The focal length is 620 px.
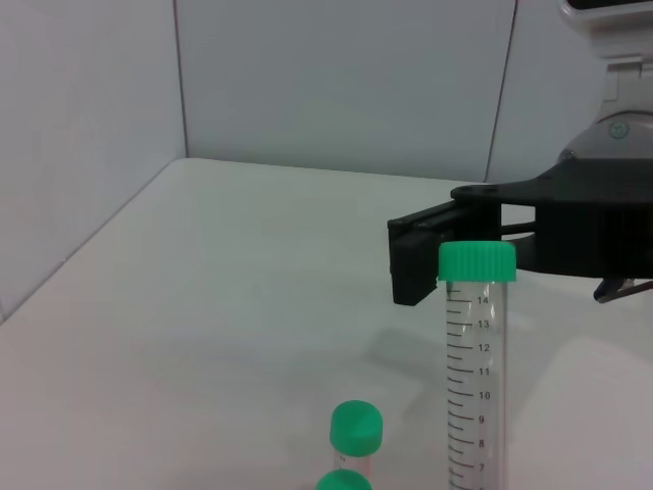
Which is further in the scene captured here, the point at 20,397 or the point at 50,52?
the point at 50,52

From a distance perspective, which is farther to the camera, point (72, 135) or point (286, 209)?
point (286, 209)

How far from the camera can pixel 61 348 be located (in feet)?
1.496

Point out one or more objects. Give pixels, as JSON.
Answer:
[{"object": "tube", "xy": [473, 357]}]

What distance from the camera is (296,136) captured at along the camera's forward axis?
769 millimetres

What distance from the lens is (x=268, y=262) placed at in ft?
1.880

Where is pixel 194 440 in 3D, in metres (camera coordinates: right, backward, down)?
(-0.077, -0.387, 0.119)

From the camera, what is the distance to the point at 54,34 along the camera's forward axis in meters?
0.492

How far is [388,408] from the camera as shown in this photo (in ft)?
1.370

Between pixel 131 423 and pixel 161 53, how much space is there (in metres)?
0.441

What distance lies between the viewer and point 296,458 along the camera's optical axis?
14.86 inches

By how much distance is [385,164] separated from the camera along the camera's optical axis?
0.773 meters

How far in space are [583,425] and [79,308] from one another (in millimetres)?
382

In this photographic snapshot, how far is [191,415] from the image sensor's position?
1.327 ft

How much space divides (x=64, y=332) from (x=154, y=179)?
285 mm

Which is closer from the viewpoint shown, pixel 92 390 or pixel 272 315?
pixel 92 390

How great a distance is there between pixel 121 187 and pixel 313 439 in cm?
36.8

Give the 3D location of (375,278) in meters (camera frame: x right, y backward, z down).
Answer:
(0.051, -0.559, 0.028)
